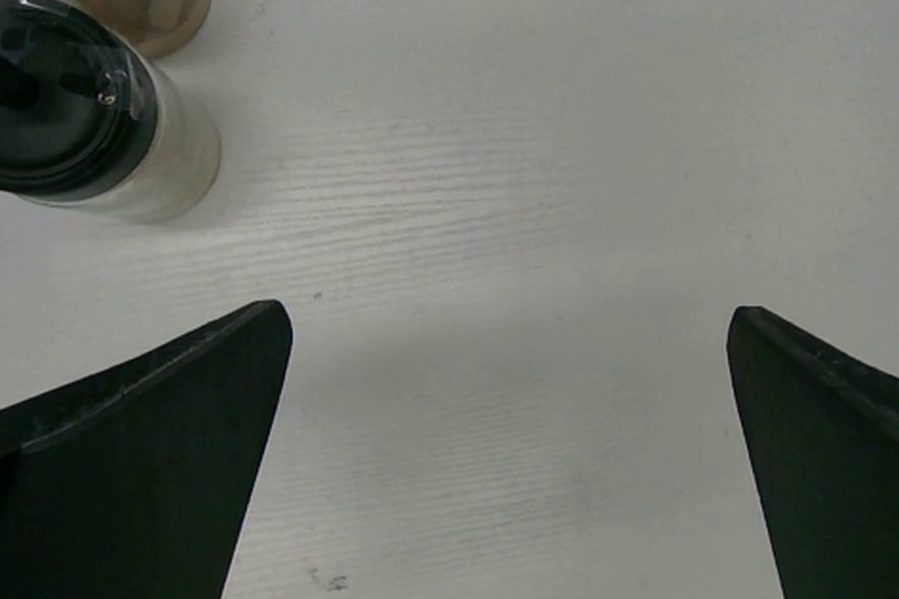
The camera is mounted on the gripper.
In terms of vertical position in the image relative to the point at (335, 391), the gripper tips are further up.
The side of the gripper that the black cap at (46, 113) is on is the left.
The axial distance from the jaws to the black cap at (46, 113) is 8.7 cm.
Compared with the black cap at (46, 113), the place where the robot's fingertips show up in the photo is lower.
